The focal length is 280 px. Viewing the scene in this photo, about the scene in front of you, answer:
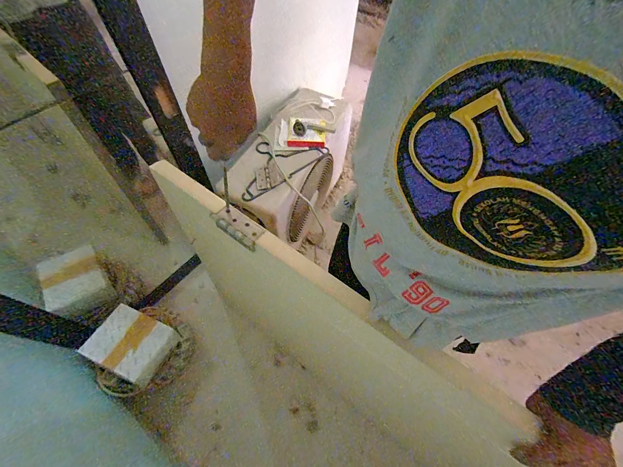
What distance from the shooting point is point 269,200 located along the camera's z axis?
94.9cm

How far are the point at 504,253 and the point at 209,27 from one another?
39.3 centimetres

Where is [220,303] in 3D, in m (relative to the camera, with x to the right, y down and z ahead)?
(-0.401, 0.308, 1.241)

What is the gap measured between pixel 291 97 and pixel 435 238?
3.415 feet

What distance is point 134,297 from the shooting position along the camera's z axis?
1.143 m

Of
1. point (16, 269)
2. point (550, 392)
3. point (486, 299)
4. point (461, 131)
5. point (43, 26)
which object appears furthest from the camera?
point (16, 269)

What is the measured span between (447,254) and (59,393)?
1187 mm

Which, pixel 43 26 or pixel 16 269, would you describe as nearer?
pixel 43 26

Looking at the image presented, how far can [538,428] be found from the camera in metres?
0.400

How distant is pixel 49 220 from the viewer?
109.0 cm

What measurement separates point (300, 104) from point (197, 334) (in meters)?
1.011

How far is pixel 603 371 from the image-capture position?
0.372 meters

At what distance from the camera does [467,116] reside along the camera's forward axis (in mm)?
190

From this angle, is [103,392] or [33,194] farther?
[33,194]

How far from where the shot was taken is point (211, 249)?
4.521 feet

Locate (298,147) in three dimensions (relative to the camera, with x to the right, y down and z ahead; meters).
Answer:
(-0.049, -0.311, 1.026)

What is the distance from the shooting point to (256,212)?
3.106 ft

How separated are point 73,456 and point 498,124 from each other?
1.261 meters

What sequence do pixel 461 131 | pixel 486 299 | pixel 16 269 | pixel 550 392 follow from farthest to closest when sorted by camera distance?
pixel 16 269 → pixel 550 392 → pixel 486 299 → pixel 461 131

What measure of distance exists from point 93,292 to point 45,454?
1.604ft

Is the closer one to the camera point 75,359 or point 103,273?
point 75,359

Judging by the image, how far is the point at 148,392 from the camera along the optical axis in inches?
39.45

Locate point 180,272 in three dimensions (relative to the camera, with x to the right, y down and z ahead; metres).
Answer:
(-0.595, 0.178, 1.283)
